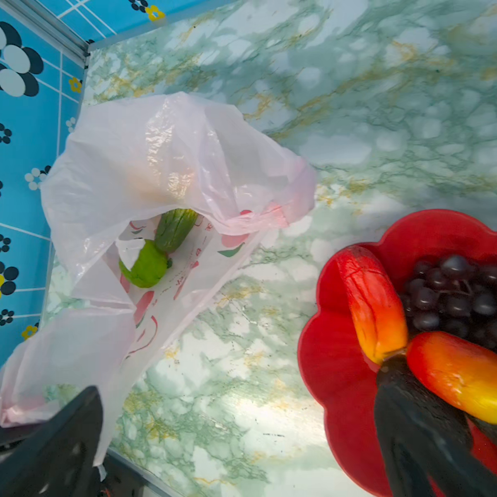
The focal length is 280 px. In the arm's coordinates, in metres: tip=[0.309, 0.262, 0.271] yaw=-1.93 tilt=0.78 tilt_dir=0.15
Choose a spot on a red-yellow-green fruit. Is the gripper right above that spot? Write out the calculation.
Red-yellow-green fruit: at (483, 384)
Where the gripper would land: (324, 337)
Gap right in the picture ≈ 0.113 m
Gap up in the picture ≈ -0.019 m
Picture right, in the arm's axes = (cos(yaw), sin(yaw)) = (cos(-1.93), sin(-1.93)) = (-0.352, -0.936)
Picture up, in the arm's axes = (-sin(yaw), cos(yaw)) = (0.936, -0.352)
Move = gap right × picture right + gap up × picture up = 0.113 × (-0.352, -0.936) + (-0.019) × (0.936, -0.352) = (-0.058, -0.099) m
New position = tip + move = (0.309, 0.262) + (-0.058, -0.099) = (0.251, 0.163) m
Distance to move = √((-0.058)² + (-0.099)²) = 0.115 m
Lined up (within 0.02 m)? 0.115 ≥ 0.02, so no
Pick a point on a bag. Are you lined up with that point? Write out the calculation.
Bag: at (158, 154)
Where the gripper would land: (324, 337)
Gap right in the picture ≈ -0.140 m
Gap up in the picture ≈ 0.174 m
Picture right, in the arm's axes = (cos(yaw), sin(yaw)) = (cos(-1.93), sin(-1.93)) = (-0.352, -0.936)
Picture up, in the arm's axes = (-sin(yaw), cos(yaw)) = (0.936, -0.352)
Move = gap right × picture right + gap up × picture up = -0.140 × (-0.352, -0.936) + 0.174 × (0.936, -0.352) = (0.212, 0.070) m
New position = tip + move = (0.309, 0.262) + (0.212, 0.070) = (0.521, 0.332) m
Distance to move = √(0.212² + 0.070²) = 0.223 m
Lined up (within 0.02 m)? 0.223 ≥ 0.02, so no
